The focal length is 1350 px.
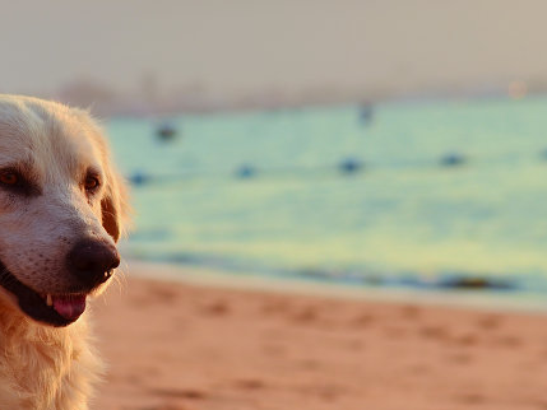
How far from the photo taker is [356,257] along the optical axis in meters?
20.6

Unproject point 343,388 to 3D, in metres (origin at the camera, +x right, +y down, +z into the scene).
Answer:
(0.46, 1.19, 8.78)

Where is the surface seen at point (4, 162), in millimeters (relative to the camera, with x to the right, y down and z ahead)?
(-822, -131, 4171)

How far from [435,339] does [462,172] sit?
1246 inches

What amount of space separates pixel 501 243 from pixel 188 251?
16.9ft

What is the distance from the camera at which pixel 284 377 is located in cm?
915

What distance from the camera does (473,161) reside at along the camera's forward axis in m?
50.2

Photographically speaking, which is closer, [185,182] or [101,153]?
[101,153]

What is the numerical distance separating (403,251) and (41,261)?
1767 centimetres

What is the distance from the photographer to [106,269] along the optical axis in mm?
3998

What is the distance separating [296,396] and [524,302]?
7658 mm

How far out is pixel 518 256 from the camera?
2030 centimetres

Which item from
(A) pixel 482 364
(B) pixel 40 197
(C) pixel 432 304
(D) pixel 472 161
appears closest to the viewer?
(B) pixel 40 197

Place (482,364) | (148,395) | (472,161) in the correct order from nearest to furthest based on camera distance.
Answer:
(148,395)
(482,364)
(472,161)

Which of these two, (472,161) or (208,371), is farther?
(472,161)

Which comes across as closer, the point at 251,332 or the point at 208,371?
the point at 208,371

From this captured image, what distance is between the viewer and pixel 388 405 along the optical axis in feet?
27.0

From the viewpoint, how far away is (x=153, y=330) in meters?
12.0

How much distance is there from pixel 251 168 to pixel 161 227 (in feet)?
73.3

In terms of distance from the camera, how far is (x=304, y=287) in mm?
17165

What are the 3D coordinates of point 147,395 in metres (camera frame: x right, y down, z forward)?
(-0.73, 1.11, 7.92)

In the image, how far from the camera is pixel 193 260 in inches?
828

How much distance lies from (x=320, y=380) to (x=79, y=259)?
5.36 metres
